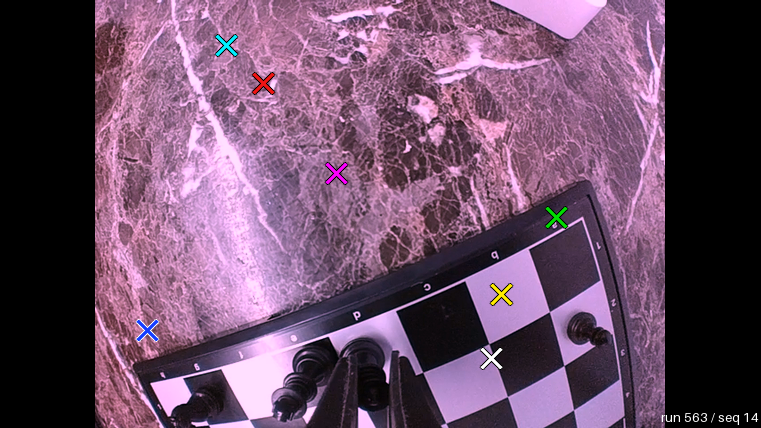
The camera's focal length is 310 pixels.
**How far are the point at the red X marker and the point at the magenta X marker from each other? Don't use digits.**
Seven centimetres

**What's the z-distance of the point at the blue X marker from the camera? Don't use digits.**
Fifteen centimetres

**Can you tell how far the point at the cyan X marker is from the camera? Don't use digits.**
Sixteen centimetres

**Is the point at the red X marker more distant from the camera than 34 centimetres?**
No

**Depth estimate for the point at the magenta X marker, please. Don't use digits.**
Fifteen centimetres

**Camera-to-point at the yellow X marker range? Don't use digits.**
Twelve centimetres

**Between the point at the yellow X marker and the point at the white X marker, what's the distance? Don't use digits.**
Three centimetres

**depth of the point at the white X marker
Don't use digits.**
Twelve centimetres

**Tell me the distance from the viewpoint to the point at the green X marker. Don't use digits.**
Twelve centimetres

